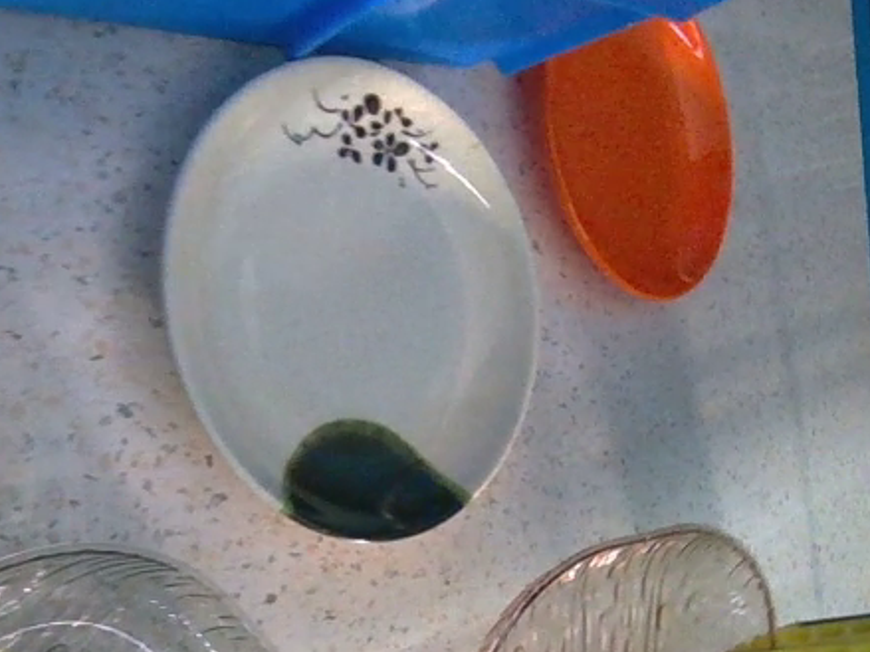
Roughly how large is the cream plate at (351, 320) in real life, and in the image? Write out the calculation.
Real size ≈ 14.7 cm
Opposite edges: (349, 60), (349, 538)
Apparent size = 538 - 60 = 478 px
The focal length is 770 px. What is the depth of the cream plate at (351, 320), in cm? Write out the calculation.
Depth = focal length · real size / apparent size = 770 · 14.7 / 478 = 23.7 cm
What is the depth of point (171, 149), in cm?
21.9
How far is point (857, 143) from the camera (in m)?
0.548
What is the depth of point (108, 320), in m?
0.208
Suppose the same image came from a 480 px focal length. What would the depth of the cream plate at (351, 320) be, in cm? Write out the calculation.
Depth = focal length · real size / apparent size = 480 · 14.7 / 478 = 14.8 cm
